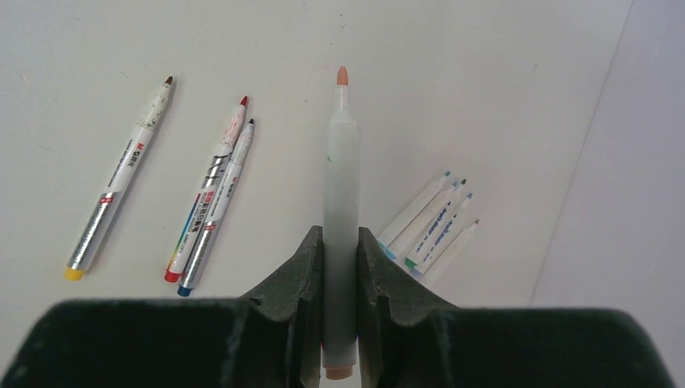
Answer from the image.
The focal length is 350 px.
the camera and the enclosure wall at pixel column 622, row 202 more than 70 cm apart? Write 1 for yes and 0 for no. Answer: 0
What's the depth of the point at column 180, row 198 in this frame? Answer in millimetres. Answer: It's roughly 232 mm from the lens.
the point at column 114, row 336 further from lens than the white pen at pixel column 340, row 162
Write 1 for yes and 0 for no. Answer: 0
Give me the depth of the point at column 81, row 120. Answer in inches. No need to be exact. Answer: About 8 in from the camera.
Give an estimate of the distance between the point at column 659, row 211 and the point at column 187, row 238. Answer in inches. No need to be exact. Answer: About 21 in, straight-line.
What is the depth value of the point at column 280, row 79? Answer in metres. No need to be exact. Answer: I'd say 0.25 m.
